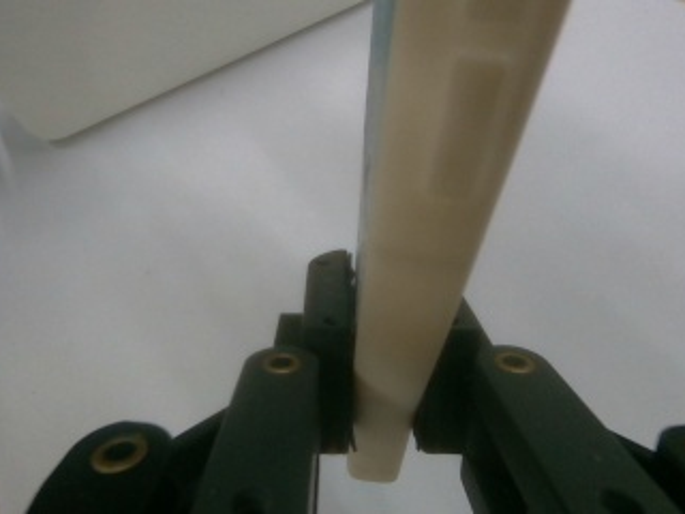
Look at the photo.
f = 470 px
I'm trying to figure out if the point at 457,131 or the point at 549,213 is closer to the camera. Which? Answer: The point at 457,131
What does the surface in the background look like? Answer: Plain, smooth and whitish
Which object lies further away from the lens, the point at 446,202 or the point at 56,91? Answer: The point at 56,91
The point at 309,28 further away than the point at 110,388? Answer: Yes
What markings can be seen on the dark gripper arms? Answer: Brass-coloured rings around holes
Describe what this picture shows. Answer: A dark two-fingered gripper holds a slim cream-coloured object edge-on above a whitish surface, with part of a pale, round-cornered object at the top left.
